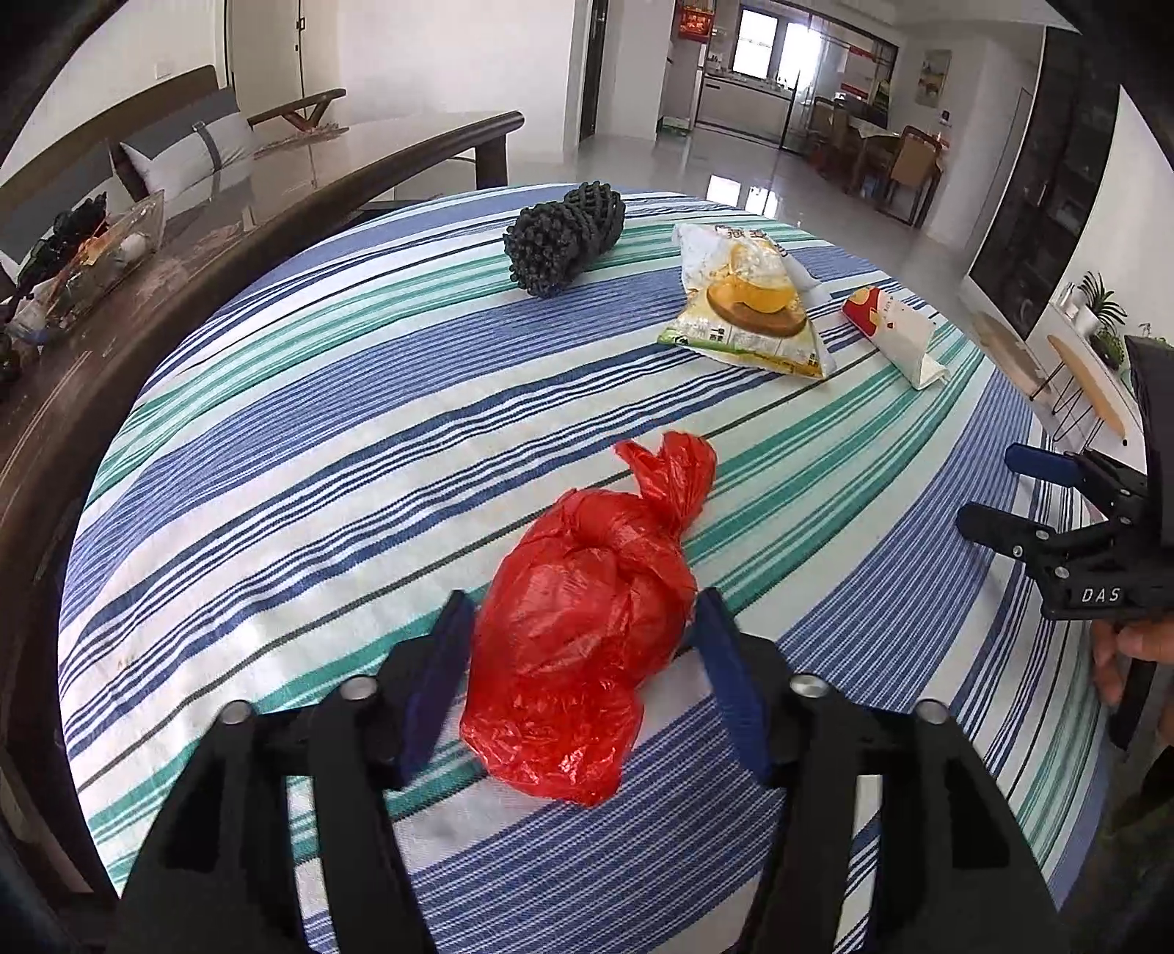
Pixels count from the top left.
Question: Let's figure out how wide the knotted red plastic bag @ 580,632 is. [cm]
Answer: approx. 5.0 cm

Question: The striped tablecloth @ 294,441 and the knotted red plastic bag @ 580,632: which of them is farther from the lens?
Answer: the striped tablecloth

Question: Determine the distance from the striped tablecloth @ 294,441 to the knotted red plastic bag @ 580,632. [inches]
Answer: approx. 5.5 in

